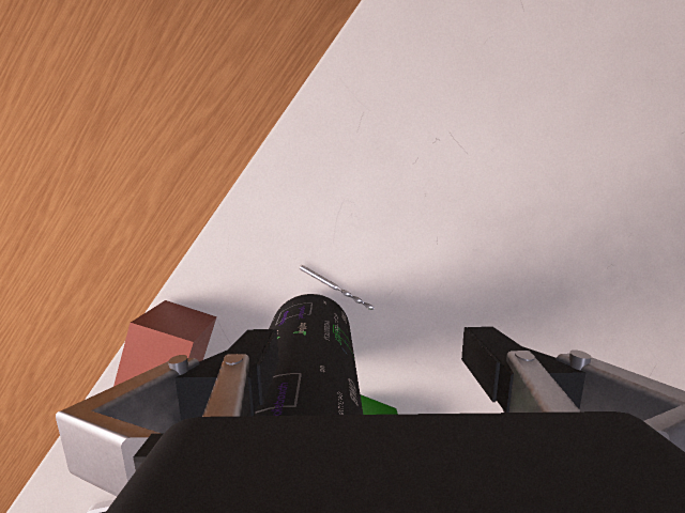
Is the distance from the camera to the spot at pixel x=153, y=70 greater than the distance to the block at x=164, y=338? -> Yes.
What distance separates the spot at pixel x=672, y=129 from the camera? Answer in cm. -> Estimated at 18.8 centimeters.
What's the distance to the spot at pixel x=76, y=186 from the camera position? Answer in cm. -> 96.2 centimeters, roughly.
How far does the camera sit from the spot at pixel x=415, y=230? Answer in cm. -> It's 19.4 centimeters away.
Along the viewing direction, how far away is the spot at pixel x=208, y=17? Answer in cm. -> 88.1 centimeters or so.
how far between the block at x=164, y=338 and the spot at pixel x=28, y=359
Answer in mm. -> Looks like 1427 millimeters.
